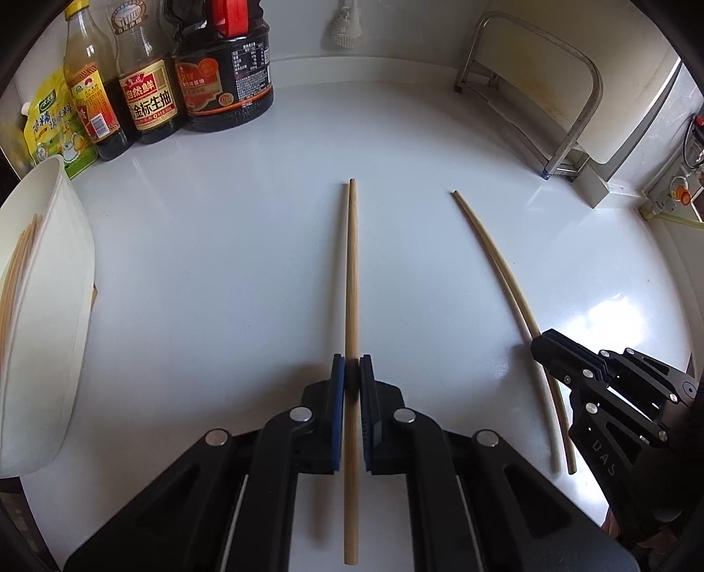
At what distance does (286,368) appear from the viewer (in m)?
0.135

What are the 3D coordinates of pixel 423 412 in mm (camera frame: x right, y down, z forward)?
(39, 62, 131)

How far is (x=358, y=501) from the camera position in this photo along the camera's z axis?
4.12 inches

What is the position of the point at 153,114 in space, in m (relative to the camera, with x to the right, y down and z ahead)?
(-0.211, -0.192, 0.179)

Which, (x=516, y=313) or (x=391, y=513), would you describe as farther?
(x=516, y=313)

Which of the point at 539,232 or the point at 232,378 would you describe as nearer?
the point at 232,378

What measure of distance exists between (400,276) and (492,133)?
10.46 inches

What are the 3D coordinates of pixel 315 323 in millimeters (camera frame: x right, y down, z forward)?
(-20, 16, 146)

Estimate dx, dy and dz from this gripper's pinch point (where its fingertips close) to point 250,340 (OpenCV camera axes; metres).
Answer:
(-0.055, -0.010, 0.008)

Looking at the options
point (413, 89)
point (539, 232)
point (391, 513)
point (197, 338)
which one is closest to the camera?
point (391, 513)

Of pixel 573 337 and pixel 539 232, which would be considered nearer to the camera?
pixel 573 337

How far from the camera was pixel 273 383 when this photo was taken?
131mm

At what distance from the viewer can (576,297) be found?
174 millimetres

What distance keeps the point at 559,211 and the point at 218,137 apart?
14.37 inches

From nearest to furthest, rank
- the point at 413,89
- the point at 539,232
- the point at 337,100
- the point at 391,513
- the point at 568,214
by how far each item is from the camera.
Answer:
the point at 391,513 < the point at 539,232 < the point at 568,214 < the point at 337,100 < the point at 413,89

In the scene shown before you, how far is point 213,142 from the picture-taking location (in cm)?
21.0

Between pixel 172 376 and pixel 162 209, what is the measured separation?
135 millimetres

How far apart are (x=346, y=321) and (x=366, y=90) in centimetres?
30.8

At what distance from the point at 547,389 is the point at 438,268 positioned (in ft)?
0.381

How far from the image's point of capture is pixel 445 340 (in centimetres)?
14.9

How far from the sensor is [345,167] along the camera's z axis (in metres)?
0.202

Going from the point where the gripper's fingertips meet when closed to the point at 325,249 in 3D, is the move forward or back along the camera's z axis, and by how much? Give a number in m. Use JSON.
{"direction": "forward", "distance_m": 0.036}

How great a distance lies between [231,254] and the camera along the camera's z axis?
159 millimetres

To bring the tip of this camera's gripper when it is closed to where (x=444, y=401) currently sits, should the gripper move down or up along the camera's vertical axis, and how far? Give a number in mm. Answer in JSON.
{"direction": "down", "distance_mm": 24}

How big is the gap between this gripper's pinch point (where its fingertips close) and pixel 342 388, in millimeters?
34

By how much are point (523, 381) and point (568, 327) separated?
0.071 m

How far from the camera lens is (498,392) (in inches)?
5.42
